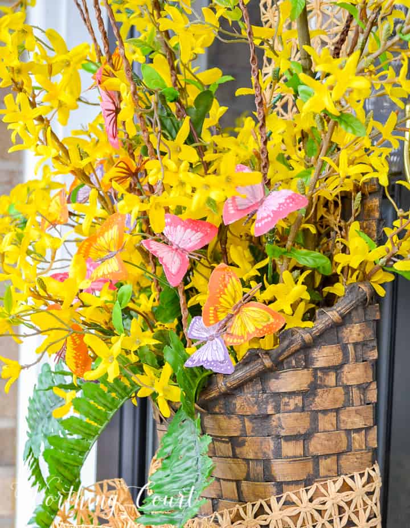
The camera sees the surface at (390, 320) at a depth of 104.9 cm.
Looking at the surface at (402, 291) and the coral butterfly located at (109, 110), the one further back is the surface at (402, 291).
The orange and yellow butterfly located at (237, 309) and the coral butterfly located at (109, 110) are 22.9 cm apart.
